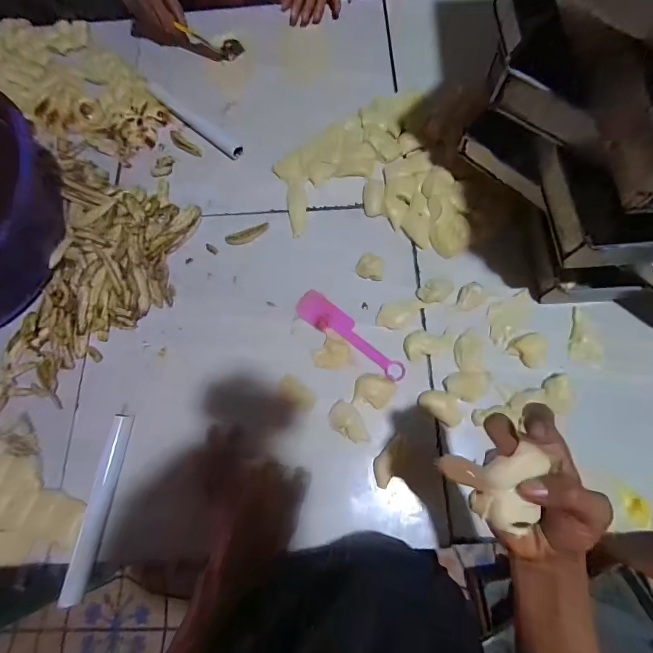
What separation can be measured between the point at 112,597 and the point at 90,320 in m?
1.218

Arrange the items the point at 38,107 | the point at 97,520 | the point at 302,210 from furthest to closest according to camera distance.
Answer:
the point at 38,107 → the point at 302,210 → the point at 97,520

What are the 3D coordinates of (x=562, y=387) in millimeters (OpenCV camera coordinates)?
(310, 80, 477)

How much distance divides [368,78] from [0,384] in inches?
34.77

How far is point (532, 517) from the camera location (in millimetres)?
247

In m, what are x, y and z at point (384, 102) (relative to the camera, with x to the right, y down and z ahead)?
(0.100, -0.388, 0.629)

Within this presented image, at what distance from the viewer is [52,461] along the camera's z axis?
484 millimetres

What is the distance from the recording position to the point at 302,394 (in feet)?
1.618

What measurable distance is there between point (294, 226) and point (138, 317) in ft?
0.904

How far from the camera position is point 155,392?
0.515 m

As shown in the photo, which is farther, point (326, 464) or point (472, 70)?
point (472, 70)

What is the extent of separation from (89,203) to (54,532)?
46.1 centimetres

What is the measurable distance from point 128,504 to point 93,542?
0.051 m

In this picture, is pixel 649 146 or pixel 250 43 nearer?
pixel 649 146

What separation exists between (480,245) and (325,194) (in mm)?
269

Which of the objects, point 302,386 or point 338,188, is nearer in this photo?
point 302,386

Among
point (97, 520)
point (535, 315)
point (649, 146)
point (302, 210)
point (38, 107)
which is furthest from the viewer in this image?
point (38, 107)

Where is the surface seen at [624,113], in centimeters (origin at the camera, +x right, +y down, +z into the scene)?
(26.3, -18.8, 32.0)

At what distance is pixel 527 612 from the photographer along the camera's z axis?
0.941 ft

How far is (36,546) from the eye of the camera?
1.470ft

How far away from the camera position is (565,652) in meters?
0.271

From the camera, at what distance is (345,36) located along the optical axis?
2.473ft

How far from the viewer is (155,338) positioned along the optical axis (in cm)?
53.5
